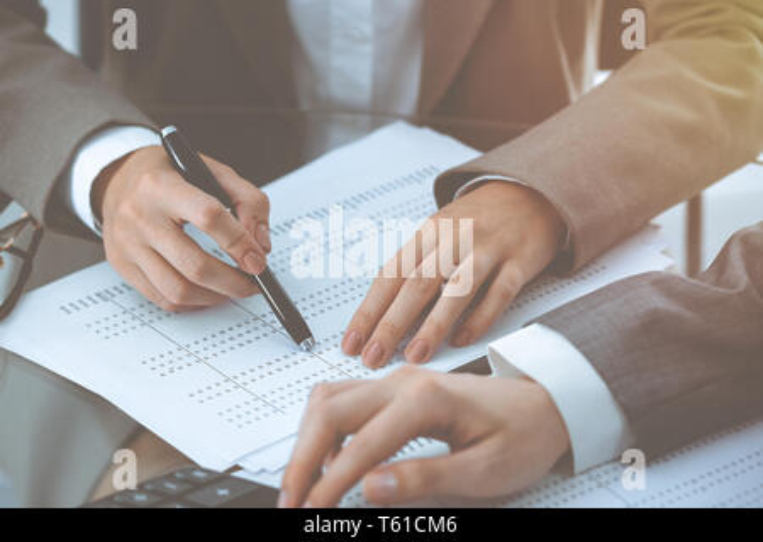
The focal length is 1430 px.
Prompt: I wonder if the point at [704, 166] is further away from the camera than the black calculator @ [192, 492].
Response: Yep.

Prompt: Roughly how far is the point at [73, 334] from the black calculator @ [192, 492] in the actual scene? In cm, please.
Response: 19.2 cm.

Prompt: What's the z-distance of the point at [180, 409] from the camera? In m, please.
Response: 0.788 m.

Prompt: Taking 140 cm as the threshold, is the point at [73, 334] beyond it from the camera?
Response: Nope.

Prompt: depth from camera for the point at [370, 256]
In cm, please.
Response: 94.2 cm.

